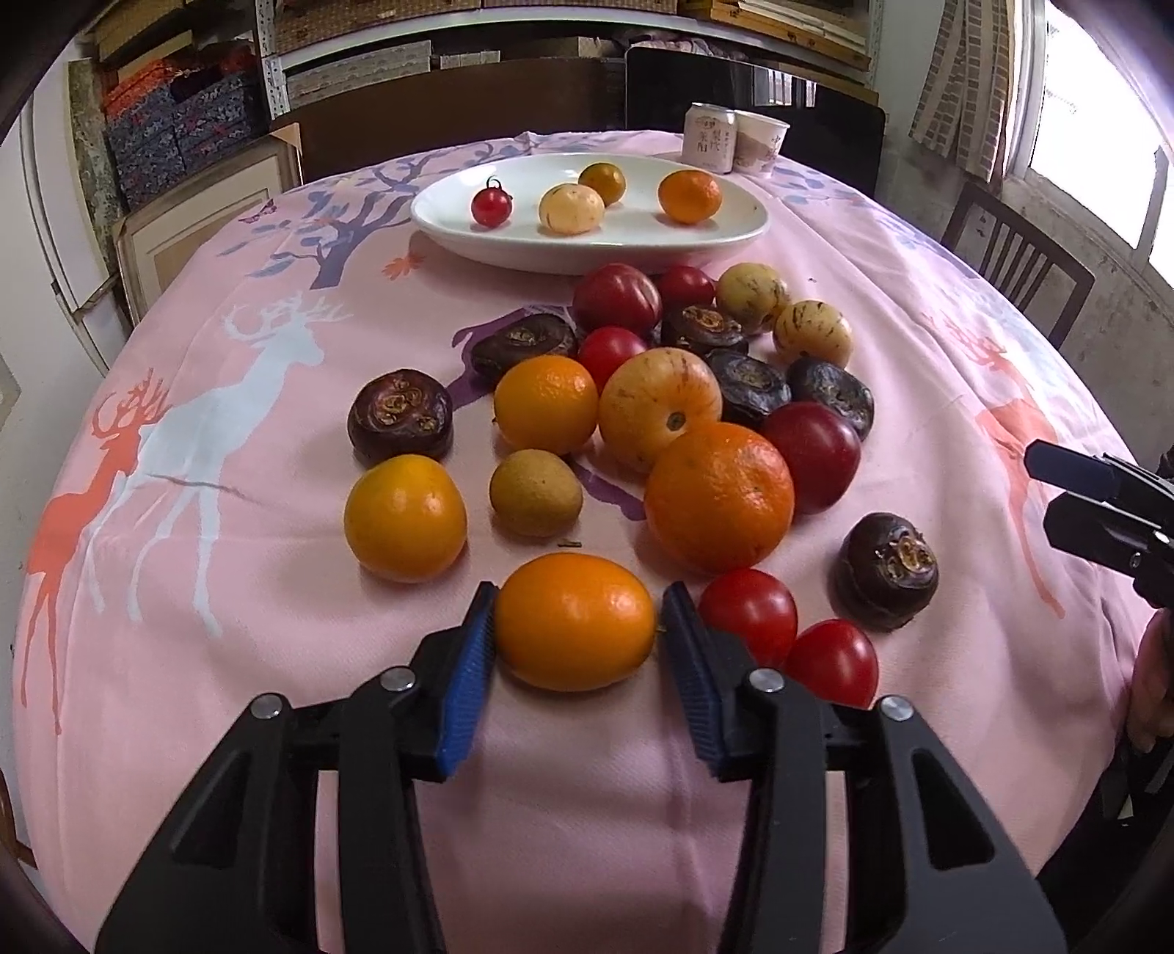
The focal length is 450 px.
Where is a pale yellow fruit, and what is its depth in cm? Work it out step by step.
Location: (536, 494)
Opposite edges: (489, 493), (582, 493)
Apparent size = 582 - 489 = 93 px
Actual size ≈ 2.8 cm
Depth = focal length × actual size / apparent size = 450 × 2.8 / 93 = 13.5 cm
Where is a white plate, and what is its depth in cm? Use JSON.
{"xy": [650, 249], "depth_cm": 20.0}
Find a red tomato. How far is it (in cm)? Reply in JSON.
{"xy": [748, 604], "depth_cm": 10.6}
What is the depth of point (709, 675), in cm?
7.7
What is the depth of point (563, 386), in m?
0.148
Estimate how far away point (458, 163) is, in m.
0.444
